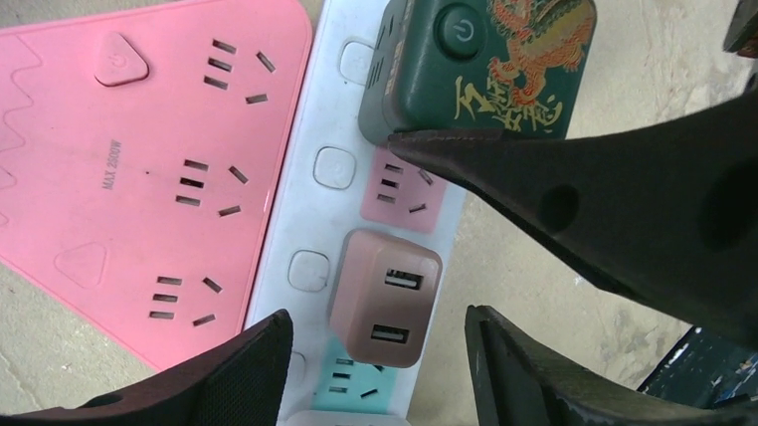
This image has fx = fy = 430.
Would nudging the pink triangular power strip @ (139, 99) a little to the left in the camera's view make the gap between the pink triangular power strip @ (139, 99) and the gripper larger or smaller?
(A) larger (B) smaller
-> (A)
An instruction says 'move ___ from the pink triangular power strip @ (139, 99) to reach the dark green cube adapter @ (479, 60)' in the camera's view. Which word would make it wrong, left or right?
(A) left (B) right
-> (A)
